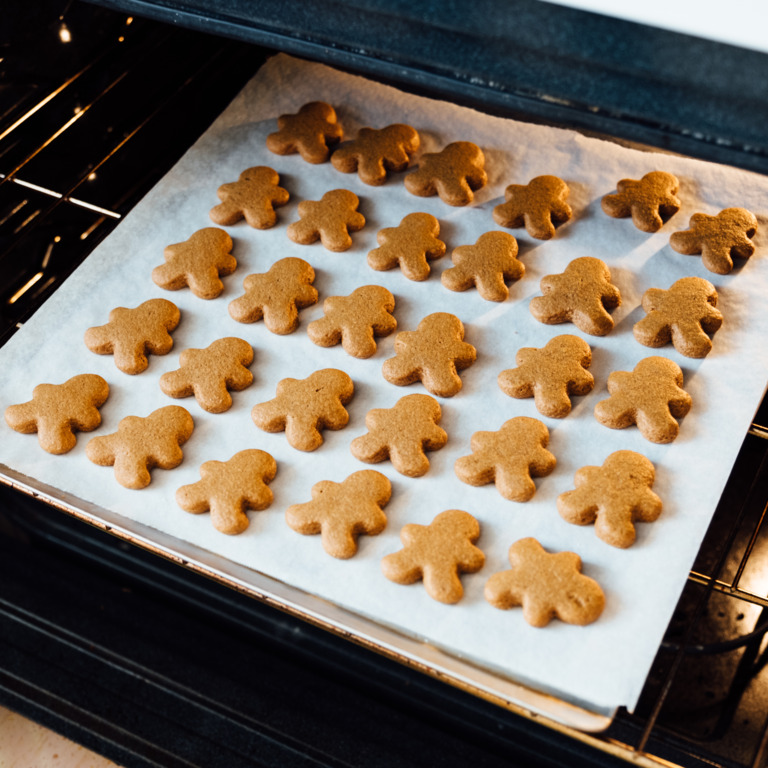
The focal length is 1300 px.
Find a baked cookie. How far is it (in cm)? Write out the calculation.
Location: (545, 586)
Endpoints: (494, 573), (604, 604)
Apparent size = sqrt((604 - 494)**2 + (604 - 573)**2) = 114 px
Real size ~ 6.6 cm
Distance from the camera = focal length * real size / apparent size = 1300 * 6.6 / 114 = 75.3 cm
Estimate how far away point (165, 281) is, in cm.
91.8
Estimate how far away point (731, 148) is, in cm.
57.5
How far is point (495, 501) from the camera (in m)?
0.80
